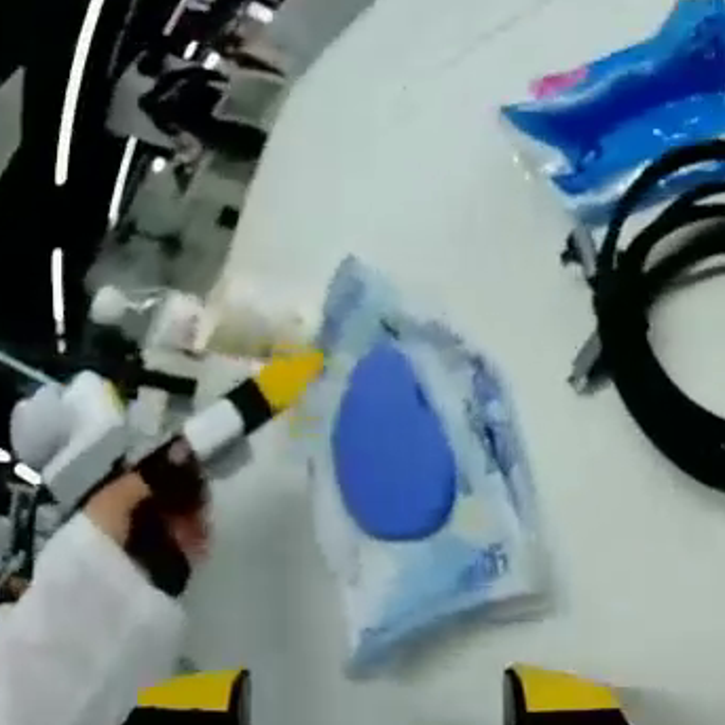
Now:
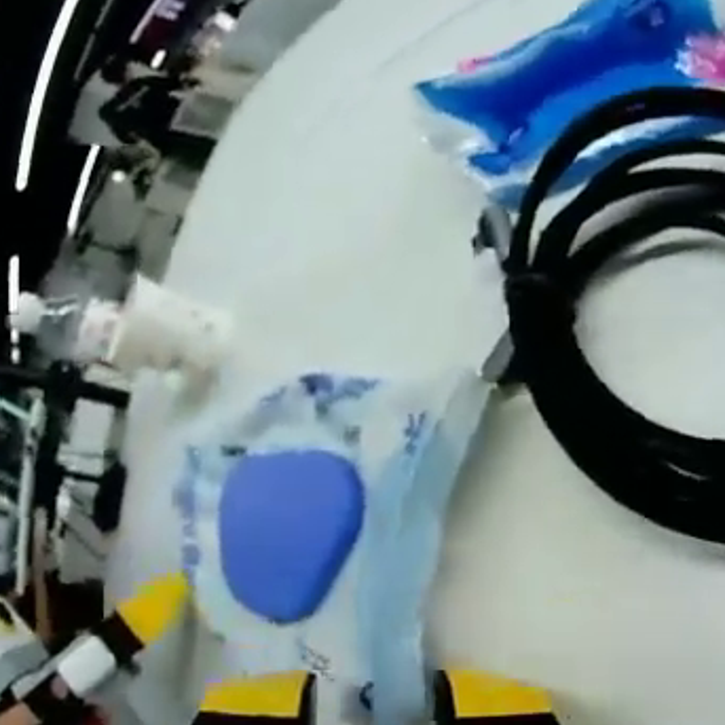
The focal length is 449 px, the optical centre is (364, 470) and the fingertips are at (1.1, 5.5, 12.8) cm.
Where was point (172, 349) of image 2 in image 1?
[263, 340]
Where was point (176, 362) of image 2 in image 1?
[266, 351]
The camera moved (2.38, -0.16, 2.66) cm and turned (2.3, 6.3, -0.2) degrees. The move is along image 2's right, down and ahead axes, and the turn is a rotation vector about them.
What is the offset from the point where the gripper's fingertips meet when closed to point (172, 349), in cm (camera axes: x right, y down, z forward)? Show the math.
Same point in image 1: (263, 340)
Lens distortion: too large to triangulate
Depth ≈ 28.5 cm
Right of the camera ≈ -13.5 cm
Down from the camera ≈ -8.4 cm
Offset = (right, down, depth) - fingertips = (-13.5, -8.4, 28.5) - (1.1, 5.5, 12.8) = (-14.6, -13.9, 15.7) cm
Would closing now pinch that exact spot? no
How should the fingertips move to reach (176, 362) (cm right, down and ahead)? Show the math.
Same point in image 1: (266, 351)
Lens distortion: too large to triangulate
Depth ≈ 29.2 cm
Right of the camera ≈ -13.4 cm
Down from the camera ≈ -7.7 cm
Offset = (right, down, depth) - fingertips = (-13.4, -7.7, 29.2) - (1.1, 5.5, 12.8) = (-14.5, -13.2, 16.4) cm
Would closing now pinch that exact spot? no
